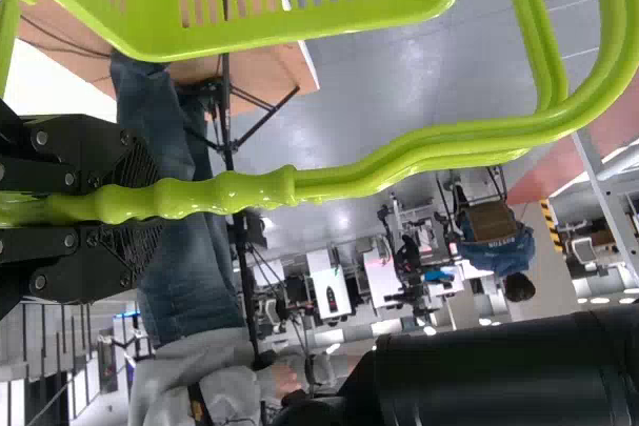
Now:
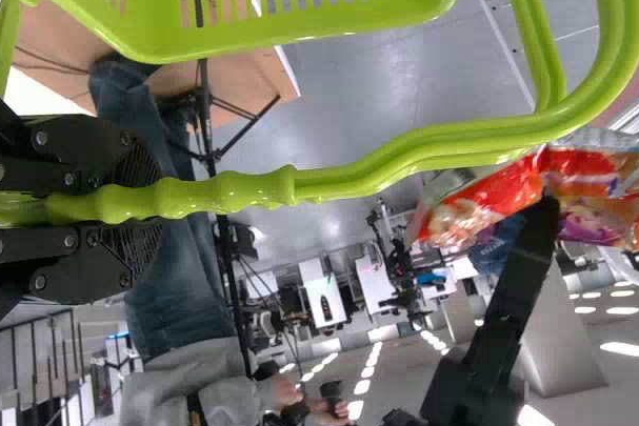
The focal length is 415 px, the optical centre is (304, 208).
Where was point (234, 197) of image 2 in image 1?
moved
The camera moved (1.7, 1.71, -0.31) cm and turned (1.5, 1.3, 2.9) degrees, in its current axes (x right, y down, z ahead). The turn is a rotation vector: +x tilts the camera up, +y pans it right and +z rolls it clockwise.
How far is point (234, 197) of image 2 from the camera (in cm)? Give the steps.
Same point in image 1: it moved, so can't triangulate
Estimated depth ~ 14.0 cm
